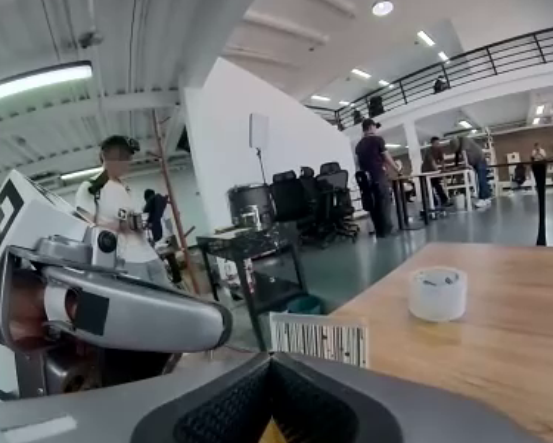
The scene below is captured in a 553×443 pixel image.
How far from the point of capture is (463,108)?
14.356 feet

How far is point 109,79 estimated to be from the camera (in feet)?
6.72

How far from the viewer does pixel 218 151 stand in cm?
285.9

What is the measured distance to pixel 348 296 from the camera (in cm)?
147.1

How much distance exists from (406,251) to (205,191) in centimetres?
234.6

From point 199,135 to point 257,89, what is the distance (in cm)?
169.7

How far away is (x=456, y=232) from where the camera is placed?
243.8cm

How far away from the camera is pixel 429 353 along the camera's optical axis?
252 millimetres

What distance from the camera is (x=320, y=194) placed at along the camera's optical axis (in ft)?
9.74

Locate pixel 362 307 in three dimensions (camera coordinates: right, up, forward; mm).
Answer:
(181, -179, 431)

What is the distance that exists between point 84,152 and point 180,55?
3.01 meters

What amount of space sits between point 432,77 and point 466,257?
7079 mm

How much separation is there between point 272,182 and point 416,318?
10.519ft

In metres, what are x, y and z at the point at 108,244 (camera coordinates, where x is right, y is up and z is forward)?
(-0.130, -0.016, 0.147)

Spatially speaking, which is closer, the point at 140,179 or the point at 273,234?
the point at 273,234

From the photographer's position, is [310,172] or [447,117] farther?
[447,117]

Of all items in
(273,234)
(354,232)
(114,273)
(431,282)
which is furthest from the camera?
(354,232)

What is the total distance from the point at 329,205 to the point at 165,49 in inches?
106.15

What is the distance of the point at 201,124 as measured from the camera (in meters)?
2.66

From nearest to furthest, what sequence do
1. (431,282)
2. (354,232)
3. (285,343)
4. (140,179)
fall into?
(285,343)
(431,282)
(354,232)
(140,179)

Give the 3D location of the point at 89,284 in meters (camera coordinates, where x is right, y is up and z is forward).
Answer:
(-0.090, -0.028, 0.085)

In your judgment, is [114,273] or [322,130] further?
[322,130]

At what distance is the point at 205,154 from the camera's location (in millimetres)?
2678
